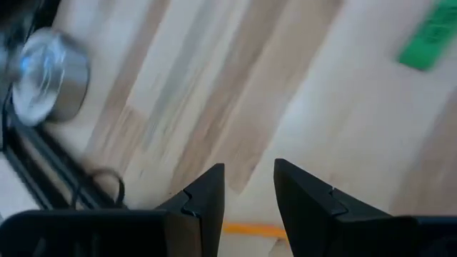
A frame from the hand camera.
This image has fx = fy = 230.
1. How far sideways must you move the gripper to be aligned with the green eraser located at (425, 46)? Report lengths in inches. Reply in plain English.
Compared with the fingertips, the green eraser located at (425, 46) sits off to the side by 4.5in to the right.
2. How far should the end effector advance along its axis to be level with the green eraser located at (425, 46)? Report lengths in inches. Reply in plain English.
The approach-axis offset between the TCP and the green eraser located at (425, 46) is 2.3in.
